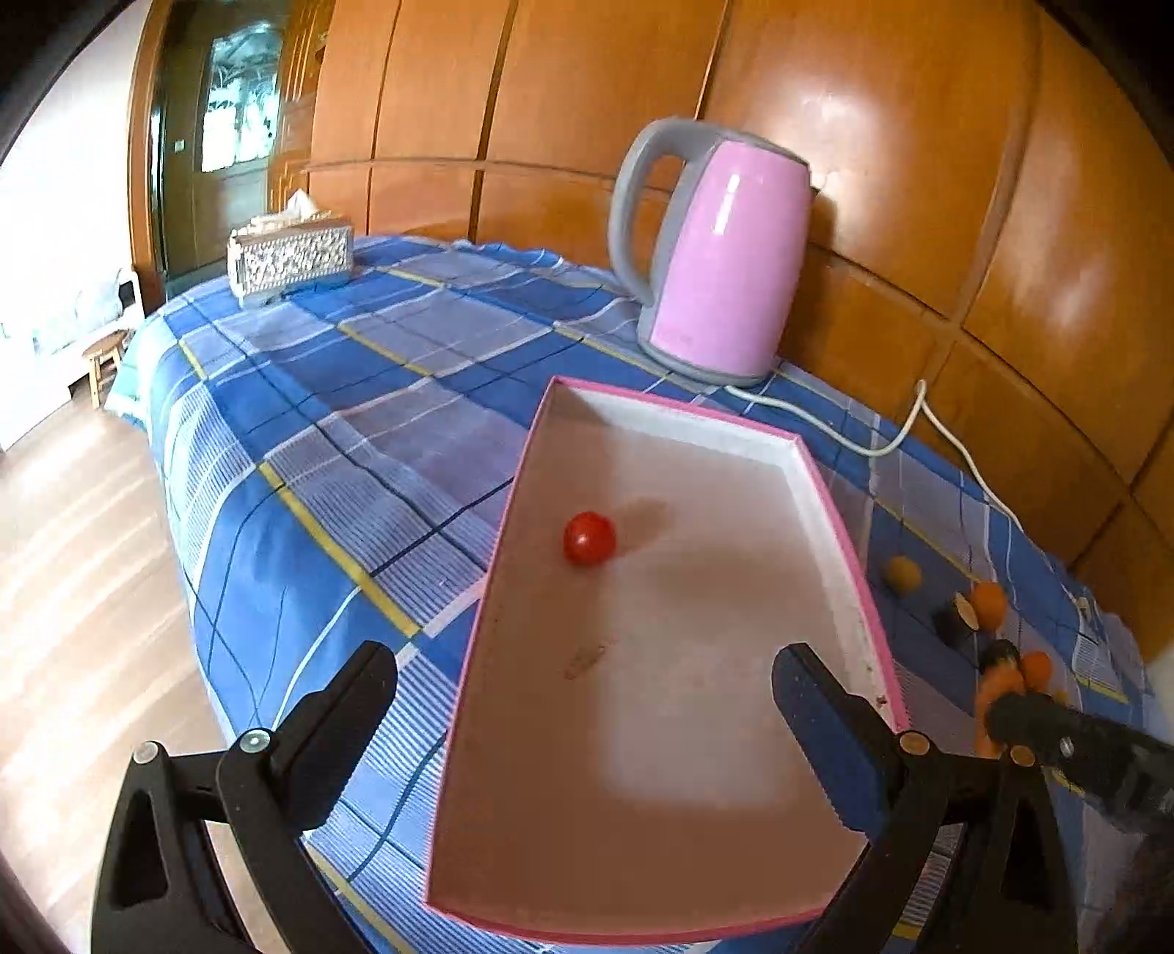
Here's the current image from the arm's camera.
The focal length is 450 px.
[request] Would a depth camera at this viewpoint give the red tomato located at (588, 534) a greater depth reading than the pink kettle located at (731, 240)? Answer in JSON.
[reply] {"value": "no"}
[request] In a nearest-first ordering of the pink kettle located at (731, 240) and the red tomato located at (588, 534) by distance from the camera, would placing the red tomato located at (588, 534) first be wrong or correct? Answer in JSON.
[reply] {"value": "correct"}
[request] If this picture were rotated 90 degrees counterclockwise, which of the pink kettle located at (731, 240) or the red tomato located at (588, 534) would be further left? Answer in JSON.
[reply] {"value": "the pink kettle"}
